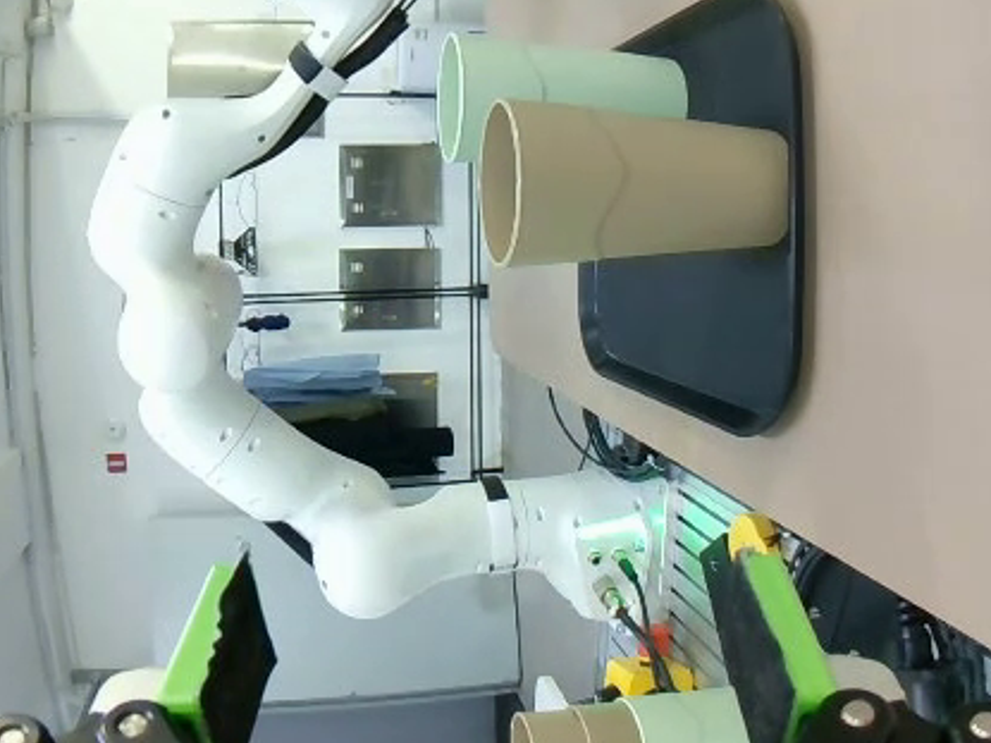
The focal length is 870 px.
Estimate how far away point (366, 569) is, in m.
0.924
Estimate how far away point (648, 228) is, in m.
0.427
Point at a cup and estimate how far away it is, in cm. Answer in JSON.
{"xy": [485, 68], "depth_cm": 51.6}
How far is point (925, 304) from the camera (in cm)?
34.6
